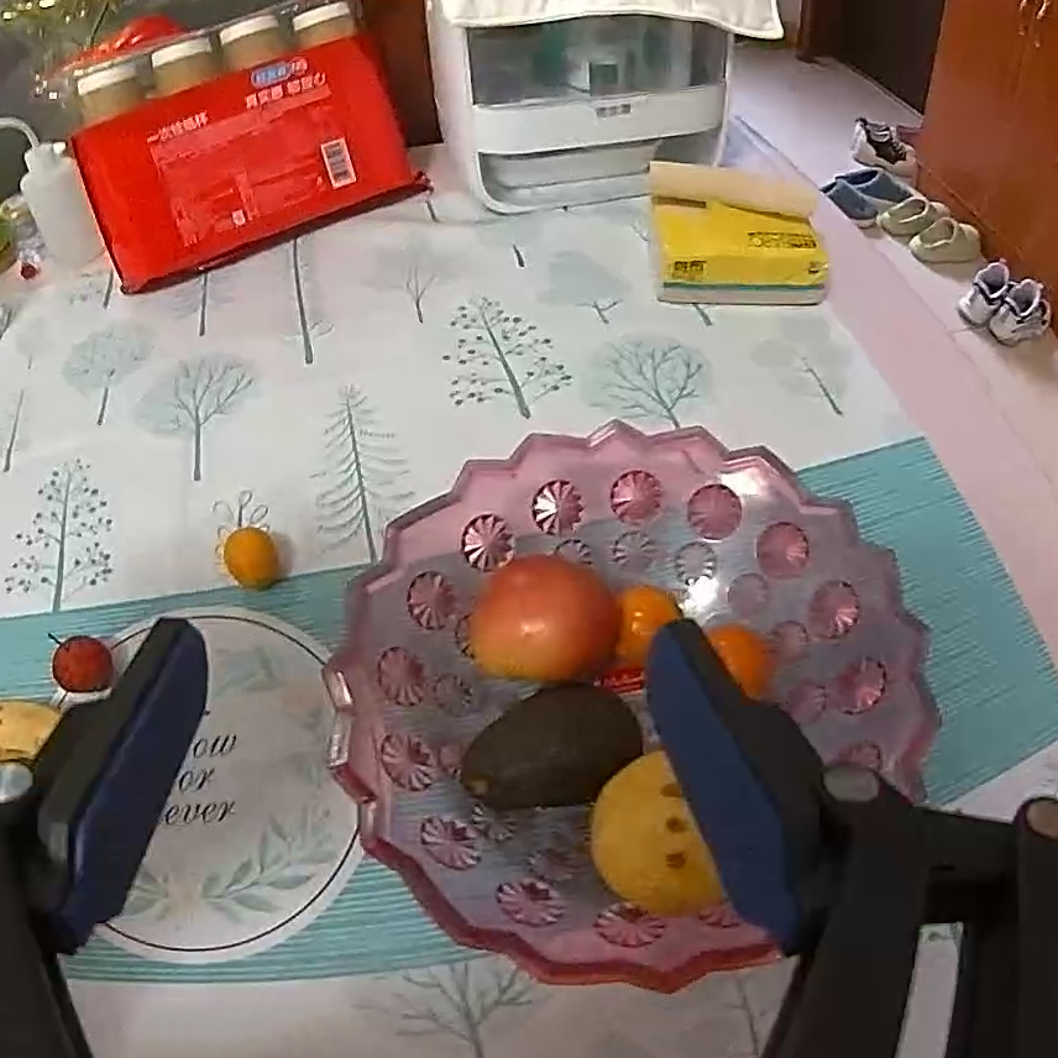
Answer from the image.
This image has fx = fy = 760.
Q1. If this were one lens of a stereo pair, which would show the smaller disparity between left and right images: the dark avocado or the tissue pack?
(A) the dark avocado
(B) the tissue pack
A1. B

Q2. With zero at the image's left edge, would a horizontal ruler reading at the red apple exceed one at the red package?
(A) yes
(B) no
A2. A

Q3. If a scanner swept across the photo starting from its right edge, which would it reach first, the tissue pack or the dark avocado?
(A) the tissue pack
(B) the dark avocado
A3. A

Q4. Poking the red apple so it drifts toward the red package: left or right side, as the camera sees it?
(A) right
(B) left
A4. A

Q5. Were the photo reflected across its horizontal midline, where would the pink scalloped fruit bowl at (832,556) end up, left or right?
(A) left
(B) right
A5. B

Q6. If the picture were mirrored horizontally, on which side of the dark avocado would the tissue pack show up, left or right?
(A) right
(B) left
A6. B

